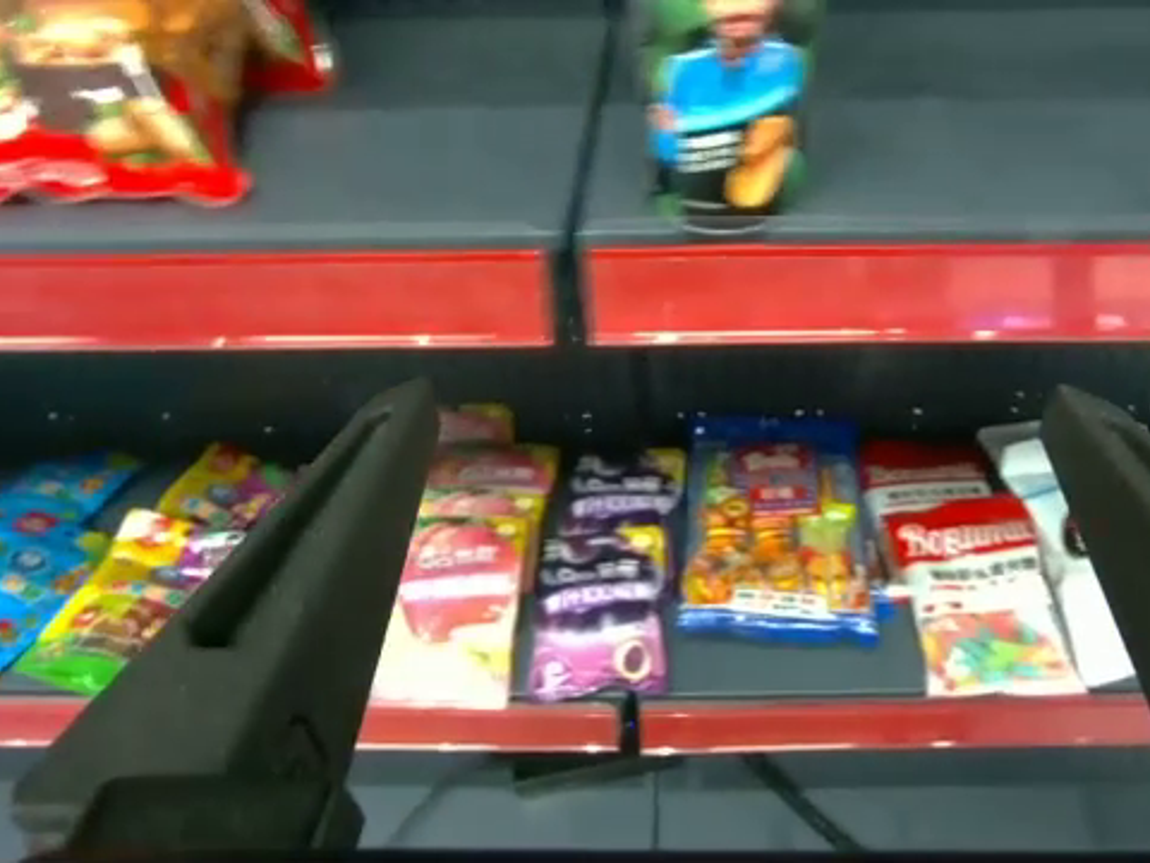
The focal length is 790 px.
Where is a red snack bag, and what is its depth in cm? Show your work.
Location: (966, 542)
Opposite edges: (957, 503), (1005, 691)
Apparent size = √((1005 − 957)² + (691 − 503)²) = 194 px
Real size ≈ 16.0 cm
Depth = focal length × real size / apparent size = 790 × 16.0 / 194 = 65.2 cm
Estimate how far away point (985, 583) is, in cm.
64.7
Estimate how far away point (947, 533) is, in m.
0.67
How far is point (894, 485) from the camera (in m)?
0.73
